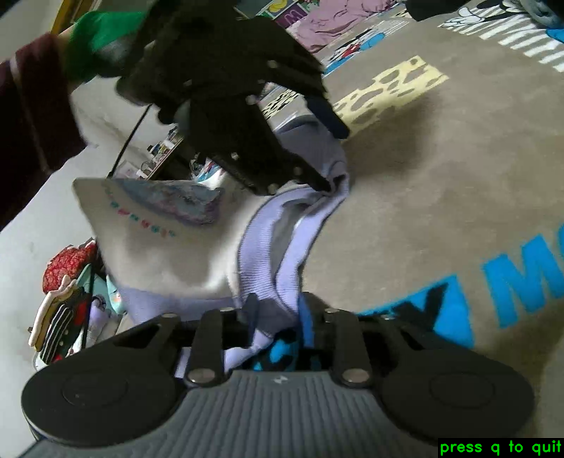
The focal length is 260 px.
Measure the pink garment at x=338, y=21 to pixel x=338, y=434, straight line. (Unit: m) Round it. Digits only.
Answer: 1.39
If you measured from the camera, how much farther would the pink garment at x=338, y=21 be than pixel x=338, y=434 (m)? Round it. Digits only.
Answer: 0.86
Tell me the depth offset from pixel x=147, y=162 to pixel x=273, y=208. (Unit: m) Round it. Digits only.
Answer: -1.69
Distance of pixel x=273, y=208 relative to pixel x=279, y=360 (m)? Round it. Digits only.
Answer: 0.11
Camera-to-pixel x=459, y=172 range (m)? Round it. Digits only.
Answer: 0.11
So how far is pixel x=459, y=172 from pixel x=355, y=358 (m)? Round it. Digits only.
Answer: 0.11
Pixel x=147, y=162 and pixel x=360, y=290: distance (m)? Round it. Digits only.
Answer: 2.18
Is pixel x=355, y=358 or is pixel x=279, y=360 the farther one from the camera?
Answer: pixel x=279, y=360
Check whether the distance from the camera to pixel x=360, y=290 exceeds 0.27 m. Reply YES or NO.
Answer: NO.
